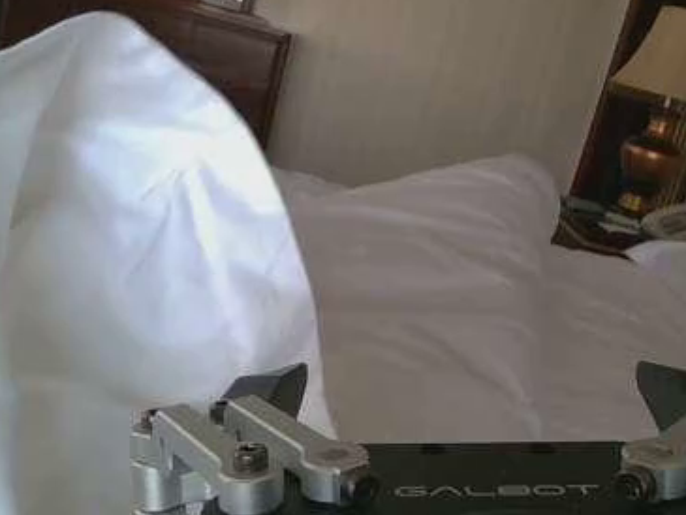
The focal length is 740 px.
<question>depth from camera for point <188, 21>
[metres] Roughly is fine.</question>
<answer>about 3.08 m</answer>
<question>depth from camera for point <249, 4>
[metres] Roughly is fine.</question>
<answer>about 3.45 m</answer>
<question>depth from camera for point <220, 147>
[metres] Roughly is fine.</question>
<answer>about 0.38 m</answer>
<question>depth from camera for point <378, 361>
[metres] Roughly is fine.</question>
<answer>about 0.57 m</answer>
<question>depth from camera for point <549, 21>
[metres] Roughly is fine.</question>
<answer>about 3.51 m</answer>
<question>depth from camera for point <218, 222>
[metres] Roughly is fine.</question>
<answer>about 0.38 m</answer>
